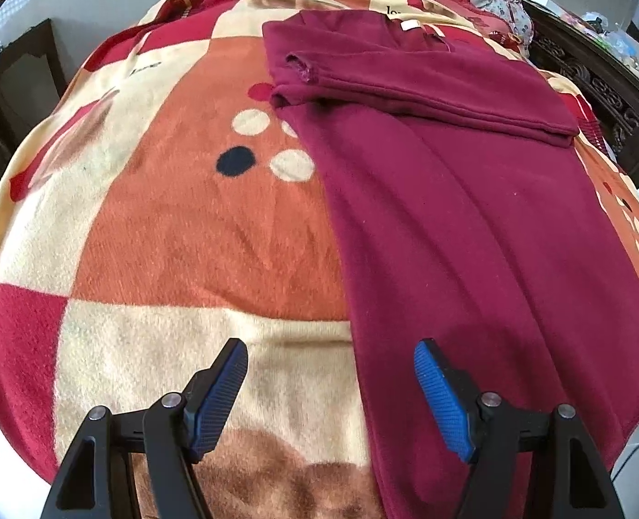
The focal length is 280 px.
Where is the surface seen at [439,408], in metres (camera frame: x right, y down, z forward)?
(0.041, 0.051, 0.080)

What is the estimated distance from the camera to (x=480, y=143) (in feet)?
0.70

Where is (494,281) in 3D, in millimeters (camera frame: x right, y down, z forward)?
(99, 12, 138)

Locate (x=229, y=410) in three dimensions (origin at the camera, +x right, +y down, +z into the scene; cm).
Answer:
(-3.3, 5.4, 8.7)

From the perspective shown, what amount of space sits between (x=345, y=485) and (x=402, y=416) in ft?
0.15

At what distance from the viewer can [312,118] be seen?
0.20 m

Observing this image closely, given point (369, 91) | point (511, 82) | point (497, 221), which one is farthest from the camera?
point (511, 82)

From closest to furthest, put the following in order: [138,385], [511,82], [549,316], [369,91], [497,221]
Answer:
[138,385] < [549,316] < [497,221] < [369,91] < [511,82]

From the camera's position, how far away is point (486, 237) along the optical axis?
0.15m

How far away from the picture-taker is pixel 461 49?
27.1 centimetres

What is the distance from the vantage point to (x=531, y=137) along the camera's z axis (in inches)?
8.96

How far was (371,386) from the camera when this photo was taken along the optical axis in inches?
4.66

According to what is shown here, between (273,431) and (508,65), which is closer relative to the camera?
(273,431)

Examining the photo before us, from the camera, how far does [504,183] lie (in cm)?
18.9

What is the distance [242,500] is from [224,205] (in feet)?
0.54

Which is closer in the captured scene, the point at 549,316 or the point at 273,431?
the point at 273,431

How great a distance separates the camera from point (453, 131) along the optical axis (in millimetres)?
218

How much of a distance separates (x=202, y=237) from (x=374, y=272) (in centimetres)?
9.9

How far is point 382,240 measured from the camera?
15.3cm

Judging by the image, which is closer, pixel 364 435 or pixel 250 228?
pixel 364 435

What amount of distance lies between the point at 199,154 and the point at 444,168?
0.18 metres

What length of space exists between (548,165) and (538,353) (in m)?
0.21

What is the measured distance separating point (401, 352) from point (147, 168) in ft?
0.67
